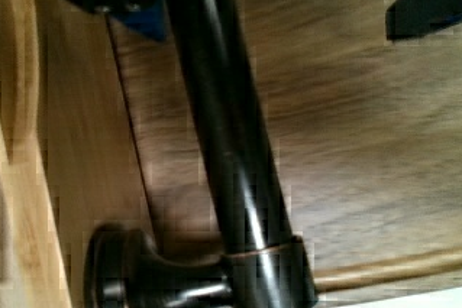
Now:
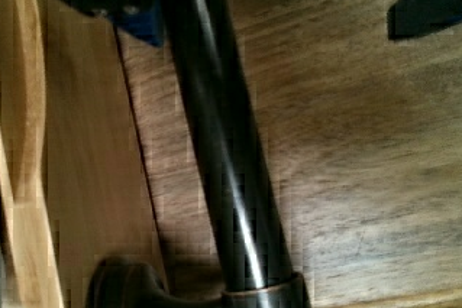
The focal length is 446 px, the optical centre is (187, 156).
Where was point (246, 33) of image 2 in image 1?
out of view
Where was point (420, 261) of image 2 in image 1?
out of view
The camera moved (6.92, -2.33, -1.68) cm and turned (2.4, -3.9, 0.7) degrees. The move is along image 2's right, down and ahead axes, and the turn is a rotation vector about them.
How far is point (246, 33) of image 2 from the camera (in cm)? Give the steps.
In image 1: out of view, so can't triangulate
Depth by eye: about 21.0 cm
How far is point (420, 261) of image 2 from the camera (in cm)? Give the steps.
In image 1: out of view, so can't triangulate
Depth by eye: about 18.9 cm
